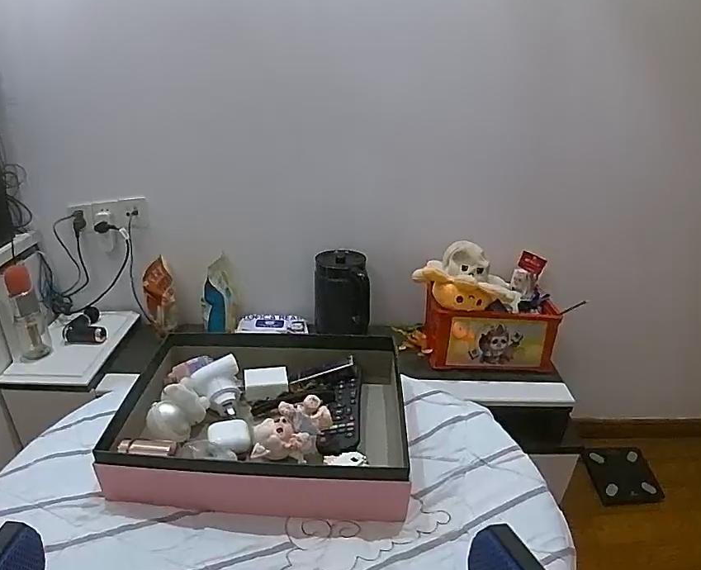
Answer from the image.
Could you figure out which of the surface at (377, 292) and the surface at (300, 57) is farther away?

The surface at (377, 292) is the farther one.

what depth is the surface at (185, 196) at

Estimated at 1.33 m.

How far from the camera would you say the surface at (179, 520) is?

Its depth is about 0.39 m.

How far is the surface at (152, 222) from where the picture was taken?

About 1.35 m.

